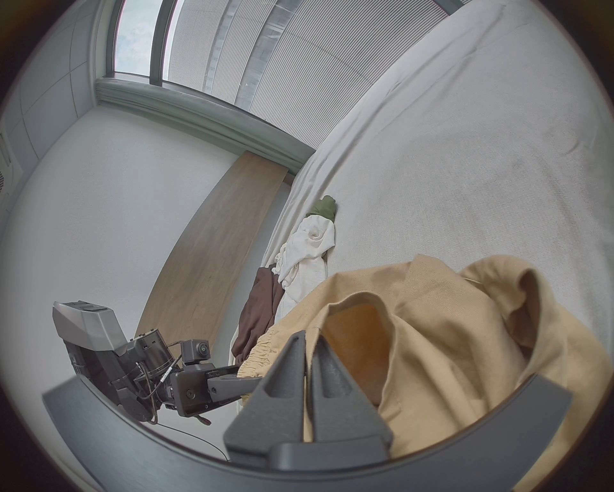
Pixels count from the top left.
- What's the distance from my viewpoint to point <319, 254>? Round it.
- approximately 31 centimetres
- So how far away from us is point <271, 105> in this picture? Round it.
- approximately 95 centimetres
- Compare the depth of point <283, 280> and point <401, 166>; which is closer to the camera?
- point <401, 166>
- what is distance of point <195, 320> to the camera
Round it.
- approximately 67 centimetres
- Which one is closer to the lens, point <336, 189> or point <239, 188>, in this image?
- point <336, 189>
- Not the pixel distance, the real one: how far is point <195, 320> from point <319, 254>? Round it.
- approximately 75 centimetres
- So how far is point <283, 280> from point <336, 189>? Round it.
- approximately 26 centimetres
